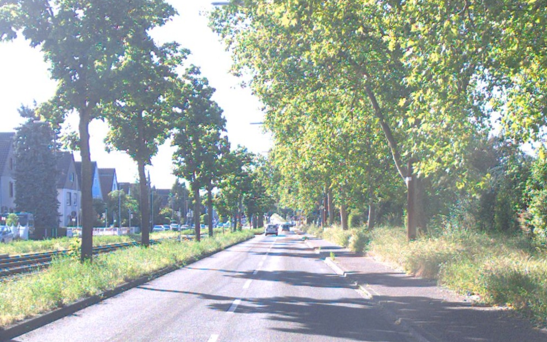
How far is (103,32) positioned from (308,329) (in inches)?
507

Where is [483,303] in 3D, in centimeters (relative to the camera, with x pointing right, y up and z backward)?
(362, -216, -1509)

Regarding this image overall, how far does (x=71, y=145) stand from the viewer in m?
23.7

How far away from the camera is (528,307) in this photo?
1334 centimetres

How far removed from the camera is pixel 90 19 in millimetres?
24032

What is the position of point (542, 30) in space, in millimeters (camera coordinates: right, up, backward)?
(5245, 2619, -17297)

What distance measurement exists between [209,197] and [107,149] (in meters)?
31.2

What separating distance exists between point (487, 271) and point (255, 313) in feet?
14.1

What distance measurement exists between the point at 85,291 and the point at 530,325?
9023 millimetres

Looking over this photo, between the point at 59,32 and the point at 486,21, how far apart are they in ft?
32.9

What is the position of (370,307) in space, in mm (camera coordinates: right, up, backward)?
(1737, -2341, -15816)

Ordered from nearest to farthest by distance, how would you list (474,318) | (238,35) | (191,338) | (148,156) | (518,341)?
(518,341) < (191,338) < (474,318) < (238,35) < (148,156)

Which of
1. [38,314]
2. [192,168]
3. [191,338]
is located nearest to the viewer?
[191,338]

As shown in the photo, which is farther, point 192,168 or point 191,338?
point 192,168

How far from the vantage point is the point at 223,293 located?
1879 cm

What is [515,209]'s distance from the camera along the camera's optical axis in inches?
1569

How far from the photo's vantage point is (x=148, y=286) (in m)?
21.3

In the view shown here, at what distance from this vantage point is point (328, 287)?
20.5 meters

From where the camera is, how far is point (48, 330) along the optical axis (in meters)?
12.7

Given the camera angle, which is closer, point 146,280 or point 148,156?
point 146,280

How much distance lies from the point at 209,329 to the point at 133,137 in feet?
63.8

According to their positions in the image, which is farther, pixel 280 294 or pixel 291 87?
pixel 291 87

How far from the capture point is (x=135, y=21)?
21.5m
